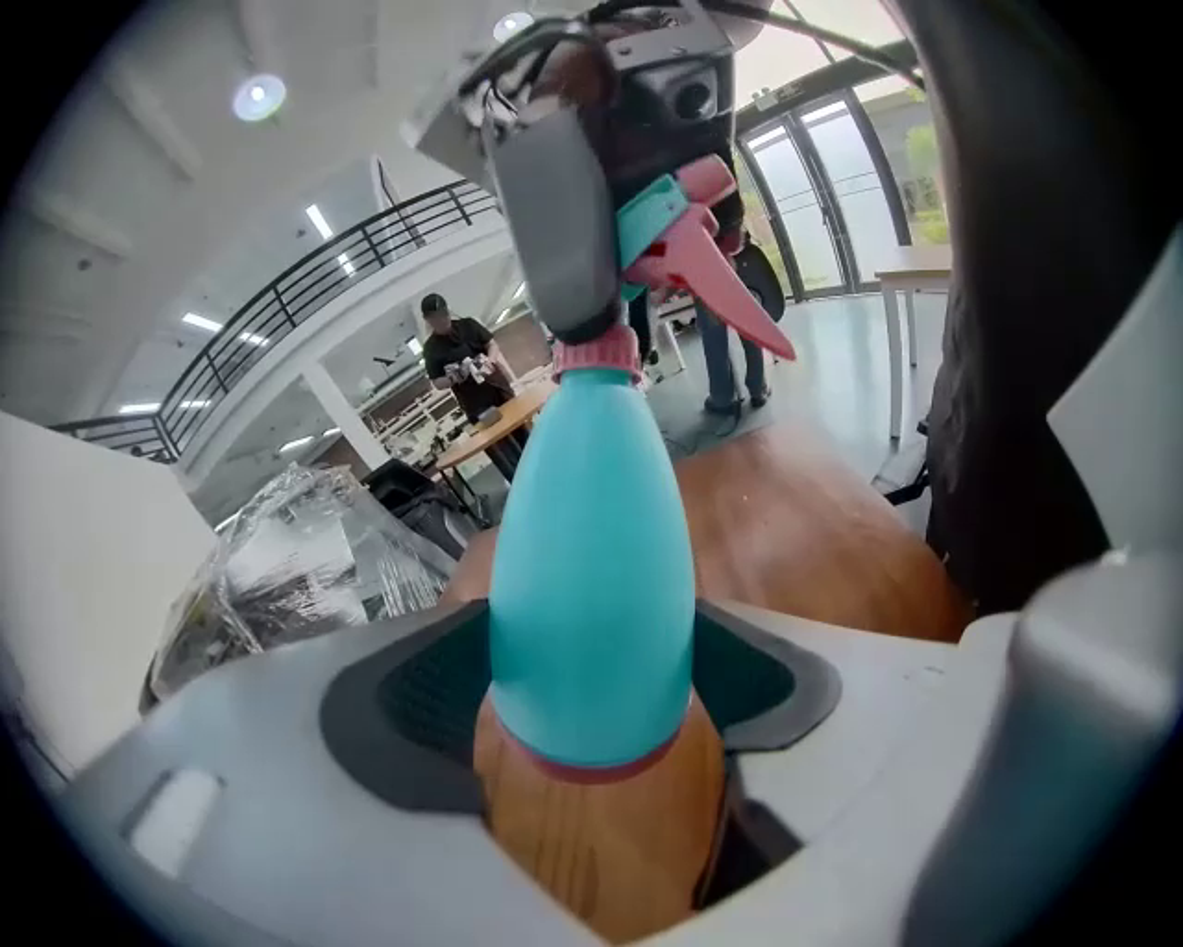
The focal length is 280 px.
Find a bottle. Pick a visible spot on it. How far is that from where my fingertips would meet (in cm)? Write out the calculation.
Where the fingertips would meet: at (608, 594), depth: about 11.0 cm
Bottle: at (594, 566), depth: about 6.5 cm
Forward = object depth - fingertip depth = 6.5 - 11.0 = -4.5 cm
Right of the fingertips: about -0.7 cm
Down from the fingertips: about -2.9 cm
Distance = sqrt(forward^2 + right^2 + down^2) = sqrt((-4.5)^2 + (-0.7)^2 + (-2.9)^2) = 5.4 cm
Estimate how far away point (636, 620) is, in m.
0.064
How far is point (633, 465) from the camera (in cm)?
7.3
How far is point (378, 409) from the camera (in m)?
3.349
